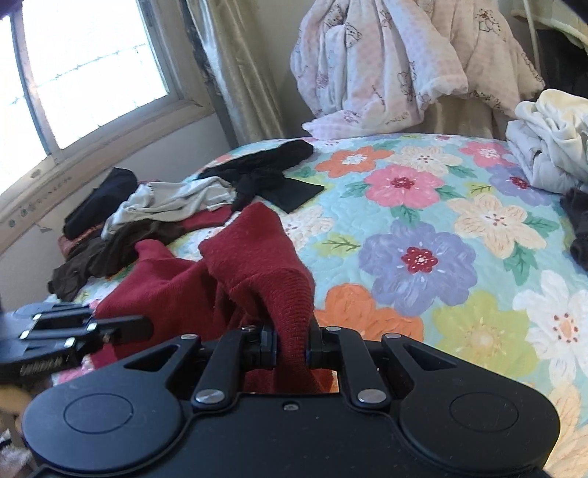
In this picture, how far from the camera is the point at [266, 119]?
1.260 m
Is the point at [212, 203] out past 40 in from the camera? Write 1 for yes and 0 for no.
0
